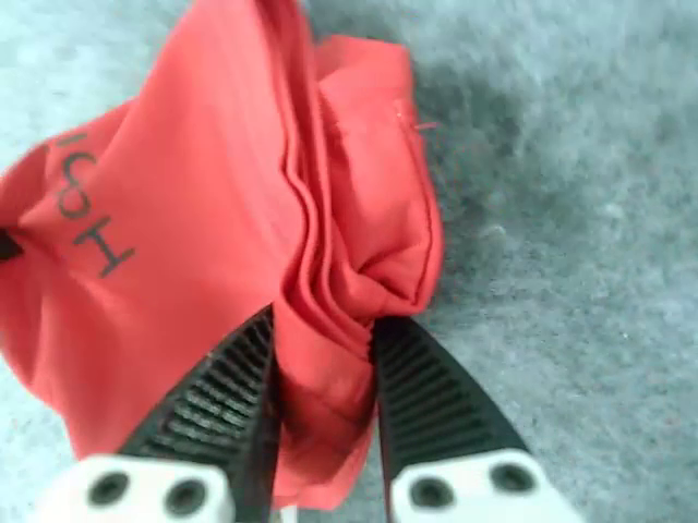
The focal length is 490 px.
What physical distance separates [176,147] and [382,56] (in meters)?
0.062

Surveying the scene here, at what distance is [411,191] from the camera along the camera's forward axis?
0.382 feet

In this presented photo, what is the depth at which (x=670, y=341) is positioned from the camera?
0.130 meters

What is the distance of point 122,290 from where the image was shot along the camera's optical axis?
153 mm

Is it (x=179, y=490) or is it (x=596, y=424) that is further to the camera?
(x=596, y=424)

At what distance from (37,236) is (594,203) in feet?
0.532

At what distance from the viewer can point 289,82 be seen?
122 mm

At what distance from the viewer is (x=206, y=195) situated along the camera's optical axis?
14.2 centimetres

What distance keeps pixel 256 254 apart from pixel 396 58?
0.064 meters

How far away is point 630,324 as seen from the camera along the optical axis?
13.3 centimetres

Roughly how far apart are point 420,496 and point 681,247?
0.098m

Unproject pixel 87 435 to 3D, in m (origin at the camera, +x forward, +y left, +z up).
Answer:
(0.157, 0.081, -0.057)

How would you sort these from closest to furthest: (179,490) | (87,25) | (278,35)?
(179,490) → (278,35) → (87,25)

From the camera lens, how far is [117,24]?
0.663 ft

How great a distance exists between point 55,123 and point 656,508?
0.269 meters

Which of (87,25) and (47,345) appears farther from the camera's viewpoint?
(87,25)

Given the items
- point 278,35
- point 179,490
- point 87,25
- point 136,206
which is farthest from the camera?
point 87,25

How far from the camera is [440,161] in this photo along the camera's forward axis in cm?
15.1

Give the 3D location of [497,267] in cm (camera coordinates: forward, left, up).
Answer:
(14.6, -4.6, -0.4)

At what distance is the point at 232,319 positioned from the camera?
14.8 centimetres

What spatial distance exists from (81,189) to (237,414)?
0.091 m

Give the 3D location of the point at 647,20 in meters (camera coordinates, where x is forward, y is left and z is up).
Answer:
(0.125, -0.077, 0.059)
